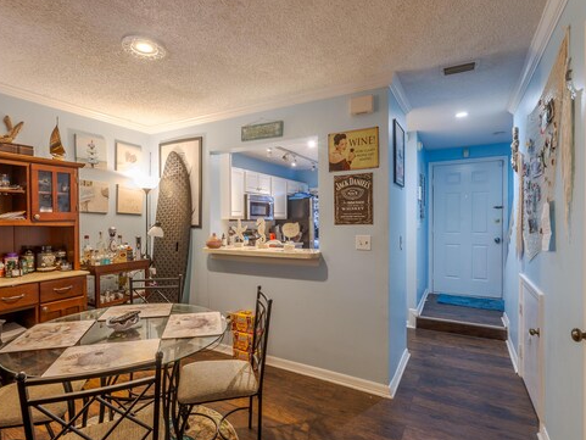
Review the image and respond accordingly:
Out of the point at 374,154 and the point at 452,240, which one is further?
the point at 452,240

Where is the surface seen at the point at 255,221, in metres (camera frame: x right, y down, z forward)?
(-0.60, 0.03, 4.90)

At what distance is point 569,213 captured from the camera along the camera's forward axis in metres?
1.57

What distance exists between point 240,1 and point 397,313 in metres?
2.55

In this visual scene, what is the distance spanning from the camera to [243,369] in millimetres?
1833

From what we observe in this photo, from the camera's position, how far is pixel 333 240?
2765 mm

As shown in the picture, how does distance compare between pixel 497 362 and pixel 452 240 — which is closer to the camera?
pixel 497 362

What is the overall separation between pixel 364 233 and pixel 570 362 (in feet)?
4.63

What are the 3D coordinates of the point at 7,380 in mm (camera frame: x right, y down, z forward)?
(-2075, 1171, 2159)

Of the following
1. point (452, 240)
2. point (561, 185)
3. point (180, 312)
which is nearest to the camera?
point (561, 185)

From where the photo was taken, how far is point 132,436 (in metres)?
1.27

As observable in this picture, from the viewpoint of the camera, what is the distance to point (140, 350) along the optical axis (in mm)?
1425

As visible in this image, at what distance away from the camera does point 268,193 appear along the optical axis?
5360mm

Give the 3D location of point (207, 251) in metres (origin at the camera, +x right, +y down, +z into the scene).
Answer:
(-0.89, 0.33, 3.22)

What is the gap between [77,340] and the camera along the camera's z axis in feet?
4.98

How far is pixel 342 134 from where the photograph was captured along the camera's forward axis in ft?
8.92

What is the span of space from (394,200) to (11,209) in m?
3.23

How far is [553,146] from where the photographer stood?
183cm

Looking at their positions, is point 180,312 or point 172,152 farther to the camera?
point 172,152

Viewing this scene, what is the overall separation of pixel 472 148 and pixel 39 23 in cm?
535

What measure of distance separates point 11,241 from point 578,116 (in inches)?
151

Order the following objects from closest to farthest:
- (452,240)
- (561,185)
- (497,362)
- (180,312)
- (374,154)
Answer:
1. (561,185)
2. (180,312)
3. (374,154)
4. (497,362)
5. (452,240)

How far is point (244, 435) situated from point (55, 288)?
1842mm
